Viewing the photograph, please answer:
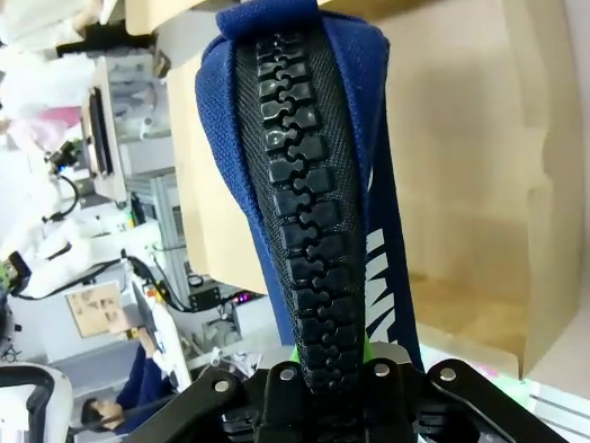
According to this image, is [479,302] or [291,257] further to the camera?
[479,302]

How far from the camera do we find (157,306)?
196.7cm

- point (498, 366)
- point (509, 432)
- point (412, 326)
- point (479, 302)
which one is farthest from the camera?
point (479, 302)

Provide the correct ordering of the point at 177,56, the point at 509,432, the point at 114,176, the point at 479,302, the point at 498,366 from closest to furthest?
the point at 509,432
the point at 498,366
the point at 479,302
the point at 114,176
the point at 177,56

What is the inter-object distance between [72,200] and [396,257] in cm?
193.4

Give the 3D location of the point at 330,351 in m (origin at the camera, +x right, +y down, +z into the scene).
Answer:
(0.008, 0.031, 0.095)

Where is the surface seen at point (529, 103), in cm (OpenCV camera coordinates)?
(11.0, -5.6, 16.7)

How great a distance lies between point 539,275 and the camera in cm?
17.7

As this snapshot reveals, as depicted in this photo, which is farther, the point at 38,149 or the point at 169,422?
the point at 38,149

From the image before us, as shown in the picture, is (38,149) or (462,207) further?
(38,149)

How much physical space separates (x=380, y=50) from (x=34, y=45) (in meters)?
1.958

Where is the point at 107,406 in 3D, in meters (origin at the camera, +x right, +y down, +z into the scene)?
(-1.165, 1.137, 2.187)

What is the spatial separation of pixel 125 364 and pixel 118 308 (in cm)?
278.9

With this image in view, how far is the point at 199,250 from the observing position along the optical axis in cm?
46.1

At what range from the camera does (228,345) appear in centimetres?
207.1

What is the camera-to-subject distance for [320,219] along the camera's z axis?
0.088 metres

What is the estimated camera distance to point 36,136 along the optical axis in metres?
3.331

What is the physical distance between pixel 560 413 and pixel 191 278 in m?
1.767

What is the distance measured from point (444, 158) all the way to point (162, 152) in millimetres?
2942

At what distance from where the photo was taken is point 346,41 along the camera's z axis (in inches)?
3.64

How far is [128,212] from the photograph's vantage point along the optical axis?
2.282 meters

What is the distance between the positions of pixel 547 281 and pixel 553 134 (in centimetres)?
7.7

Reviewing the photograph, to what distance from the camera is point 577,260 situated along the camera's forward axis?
0.212 m
